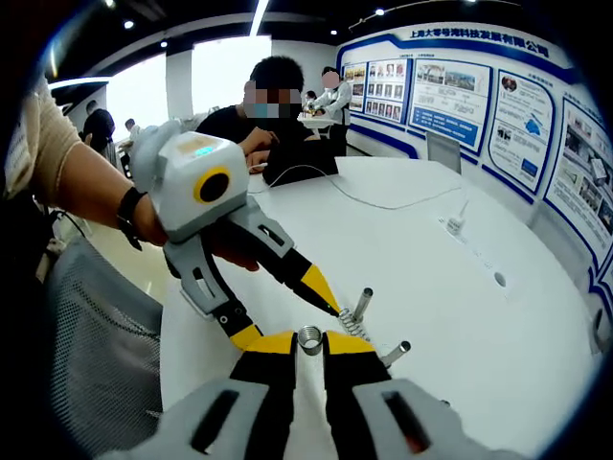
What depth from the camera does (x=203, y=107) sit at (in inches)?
121.82

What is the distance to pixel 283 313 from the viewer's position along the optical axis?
0.240 metres

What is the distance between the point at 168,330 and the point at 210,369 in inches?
3.32

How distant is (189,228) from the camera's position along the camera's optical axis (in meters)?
0.126

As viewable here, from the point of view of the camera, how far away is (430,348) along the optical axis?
19.6cm

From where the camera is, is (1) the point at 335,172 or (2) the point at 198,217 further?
(1) the point at 335,172

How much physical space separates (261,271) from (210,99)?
14.537ft

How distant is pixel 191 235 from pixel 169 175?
0.055 metres

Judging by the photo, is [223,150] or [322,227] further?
[322,227]

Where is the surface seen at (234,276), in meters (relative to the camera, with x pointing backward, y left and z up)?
(-0.281, 0.113, -0.059)

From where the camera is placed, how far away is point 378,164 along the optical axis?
73.3cm

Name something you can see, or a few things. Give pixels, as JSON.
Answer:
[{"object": "mesh chair", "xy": [104, 335]}]

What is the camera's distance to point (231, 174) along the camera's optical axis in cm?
12.2

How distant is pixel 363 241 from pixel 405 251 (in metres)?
0.082

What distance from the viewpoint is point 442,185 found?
636mm

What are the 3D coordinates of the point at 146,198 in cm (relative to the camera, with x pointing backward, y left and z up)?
(-14.7, 16.2, 3.7)

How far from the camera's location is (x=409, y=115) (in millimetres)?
2203

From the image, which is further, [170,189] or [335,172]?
[335,172]
